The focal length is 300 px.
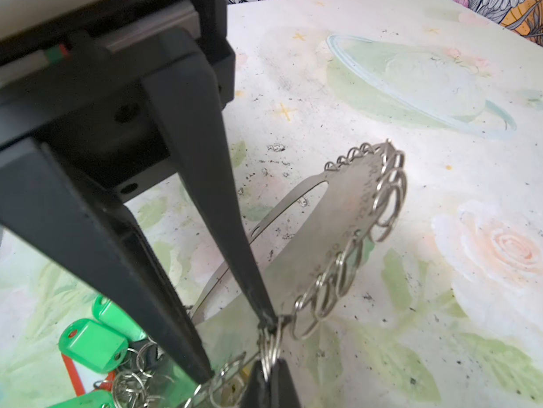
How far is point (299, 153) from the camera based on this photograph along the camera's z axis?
11.85 inches

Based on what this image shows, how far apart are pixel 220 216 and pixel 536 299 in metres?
0.249

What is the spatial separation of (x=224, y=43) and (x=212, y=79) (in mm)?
30

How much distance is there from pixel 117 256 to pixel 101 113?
0.037 metres

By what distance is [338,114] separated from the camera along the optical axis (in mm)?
342

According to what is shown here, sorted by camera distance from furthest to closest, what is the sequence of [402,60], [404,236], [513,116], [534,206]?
[402,60]
[513,116]
[534,206]
[404,236]

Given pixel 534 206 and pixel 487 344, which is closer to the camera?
pixel 487 344

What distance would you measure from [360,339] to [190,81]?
0.180m

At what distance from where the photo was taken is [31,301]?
0.206 meters

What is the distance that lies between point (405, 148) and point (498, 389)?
0.671 feet

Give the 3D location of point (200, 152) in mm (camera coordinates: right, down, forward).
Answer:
(-21, -14, 86)

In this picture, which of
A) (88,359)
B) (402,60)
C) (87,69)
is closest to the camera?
(87,69)

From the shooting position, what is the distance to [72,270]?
7.7 cm

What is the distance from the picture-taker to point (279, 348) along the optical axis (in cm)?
9.1

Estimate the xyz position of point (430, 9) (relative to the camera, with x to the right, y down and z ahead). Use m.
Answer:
(0.285, -0.326, 0.539)

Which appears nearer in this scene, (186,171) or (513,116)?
(186,171)

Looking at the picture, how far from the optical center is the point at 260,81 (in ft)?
1.249

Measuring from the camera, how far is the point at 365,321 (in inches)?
7.95

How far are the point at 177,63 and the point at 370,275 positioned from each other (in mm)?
192

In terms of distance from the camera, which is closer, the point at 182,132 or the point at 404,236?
the point at 182,132

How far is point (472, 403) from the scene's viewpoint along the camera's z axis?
17.5 centimetres

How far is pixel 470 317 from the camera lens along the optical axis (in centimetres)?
20.5

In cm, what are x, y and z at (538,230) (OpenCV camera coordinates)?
(22.5, 2.0, 25.2)
